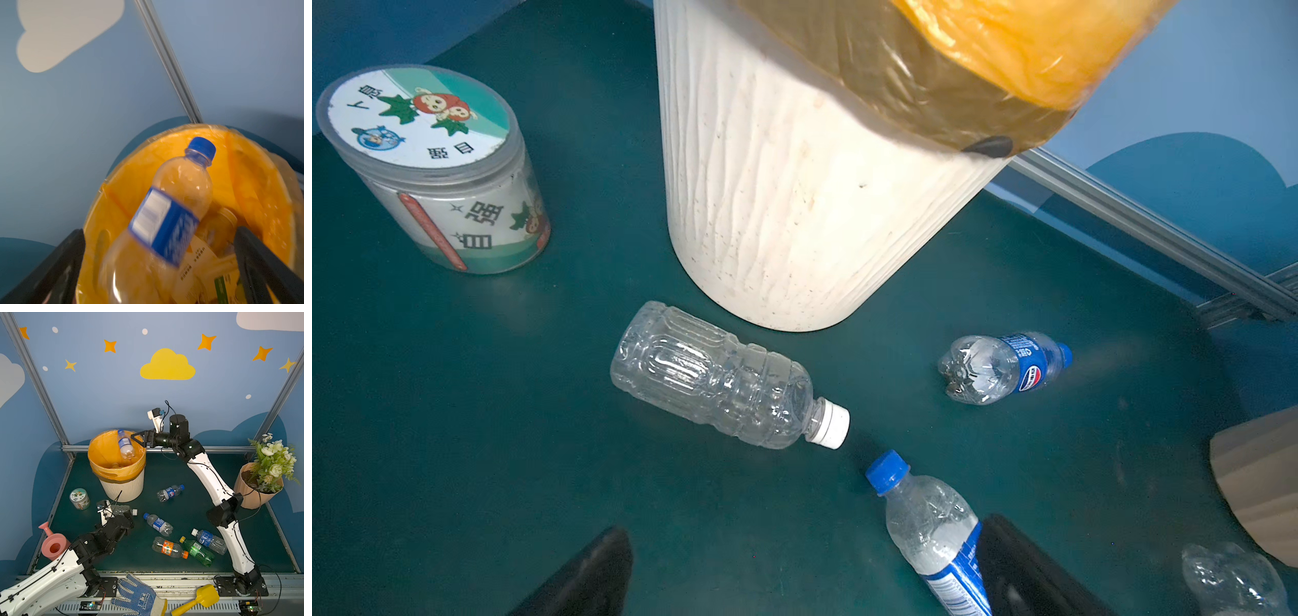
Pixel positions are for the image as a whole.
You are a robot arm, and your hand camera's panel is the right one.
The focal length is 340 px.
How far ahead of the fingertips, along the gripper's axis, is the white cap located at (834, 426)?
12.5 cm
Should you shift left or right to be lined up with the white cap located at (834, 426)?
right
